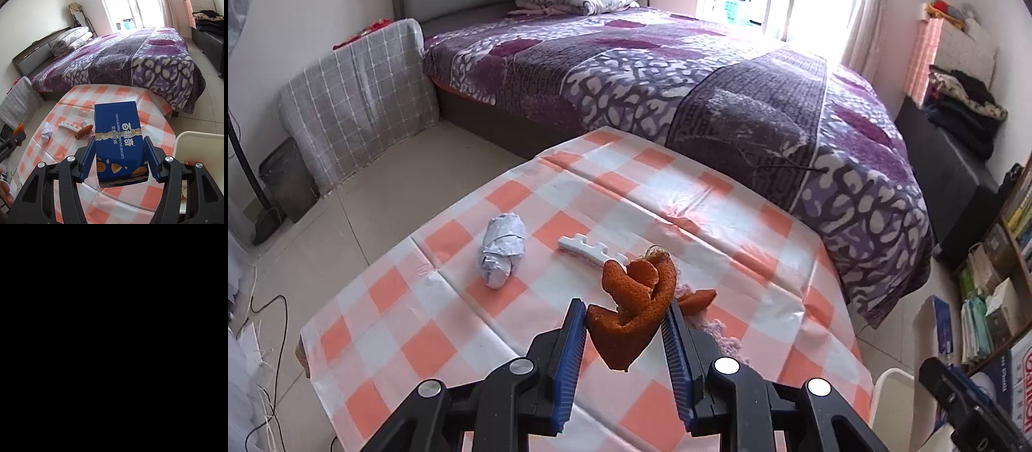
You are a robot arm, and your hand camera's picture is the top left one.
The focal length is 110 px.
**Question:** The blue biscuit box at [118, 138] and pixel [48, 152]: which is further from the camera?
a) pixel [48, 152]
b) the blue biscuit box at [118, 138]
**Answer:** a) pixel [48, 152]

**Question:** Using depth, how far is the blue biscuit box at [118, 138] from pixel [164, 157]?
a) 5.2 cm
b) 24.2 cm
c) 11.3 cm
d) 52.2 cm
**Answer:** a) 5.2 cm

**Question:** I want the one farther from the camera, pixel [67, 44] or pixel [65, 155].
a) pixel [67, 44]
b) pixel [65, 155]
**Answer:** a) pixel [67, 44]

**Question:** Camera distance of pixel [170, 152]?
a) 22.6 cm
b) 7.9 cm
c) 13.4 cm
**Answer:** a) 22.6 cm

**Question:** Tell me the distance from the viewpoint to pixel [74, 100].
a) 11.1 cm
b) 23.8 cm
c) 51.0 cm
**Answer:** c) 51.0 cm

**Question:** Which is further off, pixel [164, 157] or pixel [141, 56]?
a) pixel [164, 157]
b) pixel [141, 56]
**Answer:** b) pixel [141, 56]

